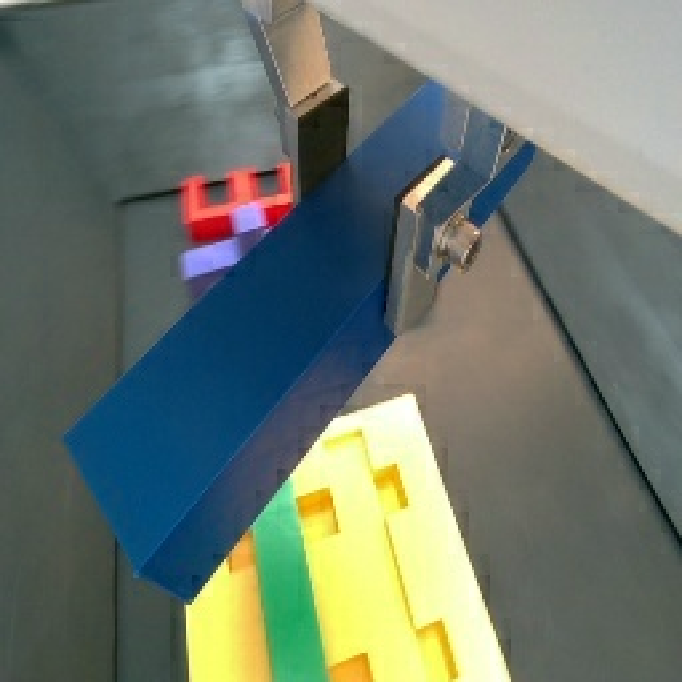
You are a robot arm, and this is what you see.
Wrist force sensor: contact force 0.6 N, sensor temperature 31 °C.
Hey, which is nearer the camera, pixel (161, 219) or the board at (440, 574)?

board at (440, 574)

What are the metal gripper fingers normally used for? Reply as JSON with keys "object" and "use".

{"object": "metal gripper fingers", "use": "grasping and holding objects"}

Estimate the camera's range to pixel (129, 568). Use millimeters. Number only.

385

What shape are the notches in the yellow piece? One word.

Rectangular

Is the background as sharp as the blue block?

No, the red and purple pieces in the background look blurrier than the blue block.

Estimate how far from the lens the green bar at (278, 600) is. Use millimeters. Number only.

304

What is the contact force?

The contact force is 0.6 N.

